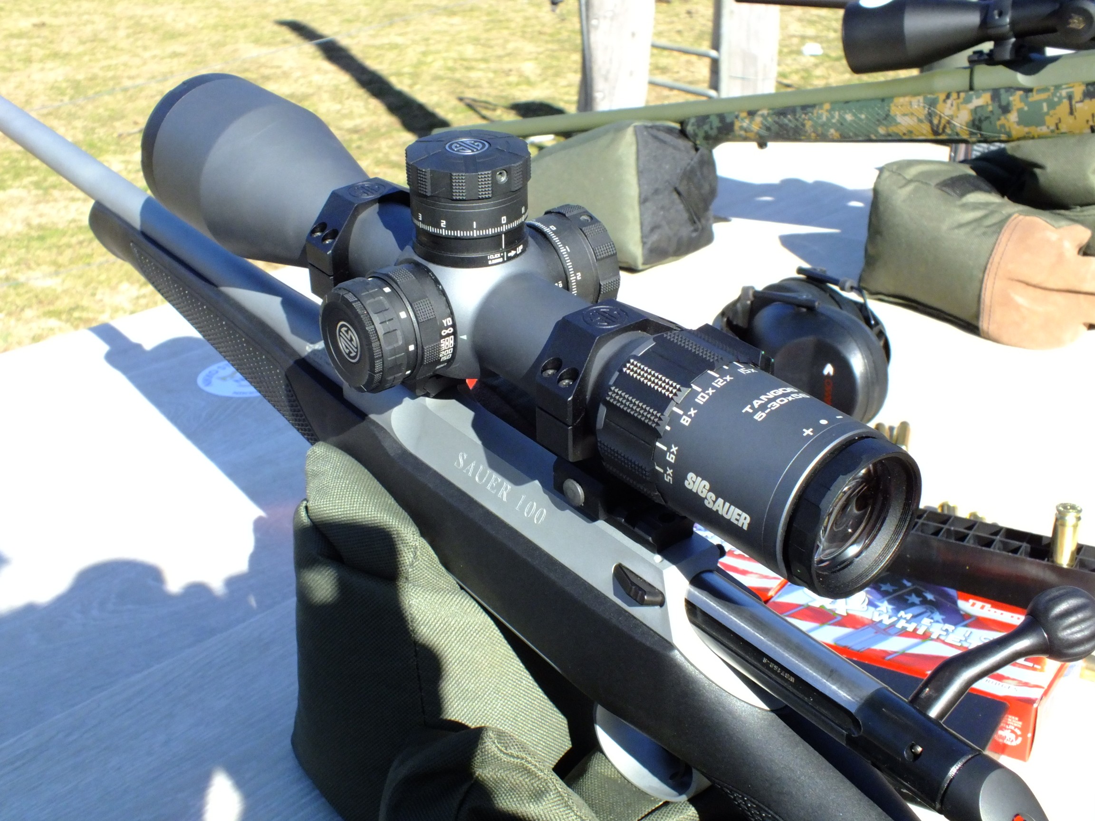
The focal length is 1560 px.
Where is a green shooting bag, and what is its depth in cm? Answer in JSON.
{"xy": [632, 188], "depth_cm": 122.2}
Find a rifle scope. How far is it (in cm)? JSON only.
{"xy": [531, 326], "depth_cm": 62.1}
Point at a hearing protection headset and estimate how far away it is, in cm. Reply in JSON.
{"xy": [818, 337], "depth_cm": 92.3}
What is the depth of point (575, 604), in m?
0.615
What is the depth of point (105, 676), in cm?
78.1
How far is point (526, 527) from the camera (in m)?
0.630
